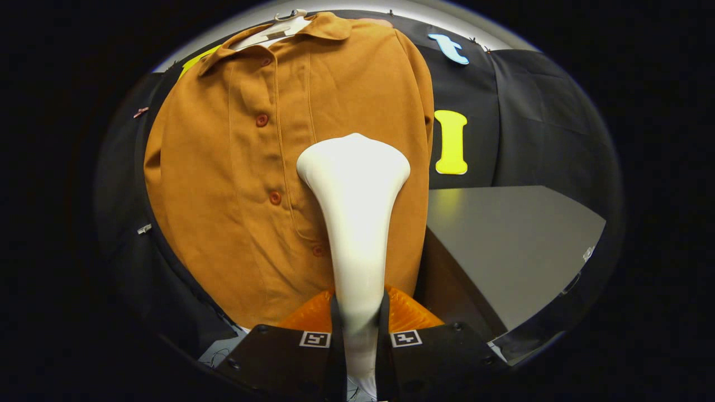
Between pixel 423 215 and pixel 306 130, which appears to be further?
pixel 423 215

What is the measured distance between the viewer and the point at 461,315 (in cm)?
12.1

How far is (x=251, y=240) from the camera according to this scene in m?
0.18

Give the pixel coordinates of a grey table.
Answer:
(519,245)

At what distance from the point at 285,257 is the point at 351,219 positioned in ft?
0.39

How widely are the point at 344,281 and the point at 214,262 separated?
192mm

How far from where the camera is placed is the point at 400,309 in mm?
98

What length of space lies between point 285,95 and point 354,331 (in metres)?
0.24

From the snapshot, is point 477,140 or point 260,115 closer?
point 260,115

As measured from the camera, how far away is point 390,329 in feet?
0.25

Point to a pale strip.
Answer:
[447, 14]

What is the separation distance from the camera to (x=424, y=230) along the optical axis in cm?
19.6

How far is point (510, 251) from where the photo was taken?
0.14 meters

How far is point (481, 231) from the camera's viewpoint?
188 millimetres

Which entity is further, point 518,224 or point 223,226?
point 518,224

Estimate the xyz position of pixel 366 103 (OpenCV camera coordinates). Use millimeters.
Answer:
(4, -122, 155)

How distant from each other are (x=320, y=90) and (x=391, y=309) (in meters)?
0.22

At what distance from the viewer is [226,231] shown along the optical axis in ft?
0.56

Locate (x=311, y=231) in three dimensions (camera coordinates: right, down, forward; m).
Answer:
(-0.050, 0.026, 0.176)
